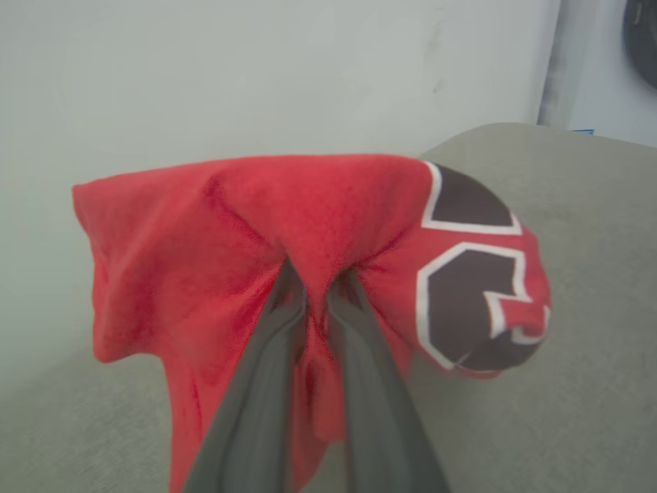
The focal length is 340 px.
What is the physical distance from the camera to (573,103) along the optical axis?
1009 millimetres

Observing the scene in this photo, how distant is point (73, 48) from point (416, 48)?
0.52 meters

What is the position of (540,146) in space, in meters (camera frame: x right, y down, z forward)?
(0.298, -0.141, 0.459)

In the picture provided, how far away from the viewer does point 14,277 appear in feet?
1.33

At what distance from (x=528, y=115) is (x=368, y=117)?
57.1 cm

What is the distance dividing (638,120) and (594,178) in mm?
853

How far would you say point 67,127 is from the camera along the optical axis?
0.37 metres

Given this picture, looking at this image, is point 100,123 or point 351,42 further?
point 351,42

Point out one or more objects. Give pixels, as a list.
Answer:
- garment (239, 239)

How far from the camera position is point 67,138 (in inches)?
14.78

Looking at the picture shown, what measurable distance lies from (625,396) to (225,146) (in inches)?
19.38

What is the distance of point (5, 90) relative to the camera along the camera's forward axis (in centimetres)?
32.8

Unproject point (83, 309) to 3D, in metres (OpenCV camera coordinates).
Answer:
(-0.345, 0.088, 0.468)

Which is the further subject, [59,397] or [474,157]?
[474,157]

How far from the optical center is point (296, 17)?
17.88 inches

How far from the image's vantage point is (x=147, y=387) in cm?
24.9

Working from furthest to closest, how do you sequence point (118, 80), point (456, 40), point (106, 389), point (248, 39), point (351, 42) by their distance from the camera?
1. point (456, 40)
2. point (351, 42)
3. point (248, 39)
4. point (118, 80)
5. point (106, 389)

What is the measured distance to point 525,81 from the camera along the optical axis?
2.662 ft
